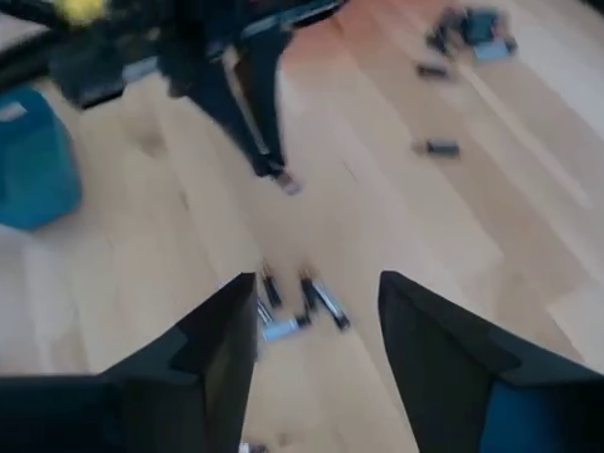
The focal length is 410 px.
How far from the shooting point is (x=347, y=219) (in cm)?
39.2

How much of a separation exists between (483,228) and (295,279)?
0.571ft

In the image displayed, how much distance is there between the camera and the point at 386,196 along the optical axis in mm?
396

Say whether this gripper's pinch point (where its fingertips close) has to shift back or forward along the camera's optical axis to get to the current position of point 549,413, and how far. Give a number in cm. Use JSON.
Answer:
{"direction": "back", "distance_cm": 5.8}

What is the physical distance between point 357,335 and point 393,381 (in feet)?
0.15

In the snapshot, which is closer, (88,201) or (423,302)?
(423,302)

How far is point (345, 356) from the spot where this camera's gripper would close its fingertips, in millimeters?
250

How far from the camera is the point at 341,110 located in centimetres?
44.6

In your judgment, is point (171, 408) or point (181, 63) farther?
point (181, 63)

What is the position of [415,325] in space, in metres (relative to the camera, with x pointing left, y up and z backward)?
(-0.023, -0.020, -0.086)

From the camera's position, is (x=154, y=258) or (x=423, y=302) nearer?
(x=423, y=302)

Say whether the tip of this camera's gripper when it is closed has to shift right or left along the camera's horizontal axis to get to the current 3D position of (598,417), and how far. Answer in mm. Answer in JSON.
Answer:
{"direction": "right", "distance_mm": 27}

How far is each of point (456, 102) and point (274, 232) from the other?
231 mm

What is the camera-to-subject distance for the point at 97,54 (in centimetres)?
18.5

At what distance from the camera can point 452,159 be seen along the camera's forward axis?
40.3 centimetres

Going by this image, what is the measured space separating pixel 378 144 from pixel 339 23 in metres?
0.19

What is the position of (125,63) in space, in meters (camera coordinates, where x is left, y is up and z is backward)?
(0.086, 0.080, -0.194)

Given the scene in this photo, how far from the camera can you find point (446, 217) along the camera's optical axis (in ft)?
1.24

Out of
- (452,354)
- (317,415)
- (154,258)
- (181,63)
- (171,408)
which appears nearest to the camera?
(171,408)

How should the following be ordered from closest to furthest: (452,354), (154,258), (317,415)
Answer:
(452,354) < (317,415) < (154,258)

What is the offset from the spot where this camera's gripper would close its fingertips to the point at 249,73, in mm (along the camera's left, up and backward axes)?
(34, 104, -116)

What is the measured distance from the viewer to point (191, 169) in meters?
0.44

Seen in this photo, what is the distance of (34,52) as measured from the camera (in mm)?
543

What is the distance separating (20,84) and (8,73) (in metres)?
0.02

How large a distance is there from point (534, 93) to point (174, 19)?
36.8cm

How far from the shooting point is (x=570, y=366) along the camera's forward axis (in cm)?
6.6

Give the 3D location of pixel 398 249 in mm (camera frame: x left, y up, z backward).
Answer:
(-86, -21, -373)
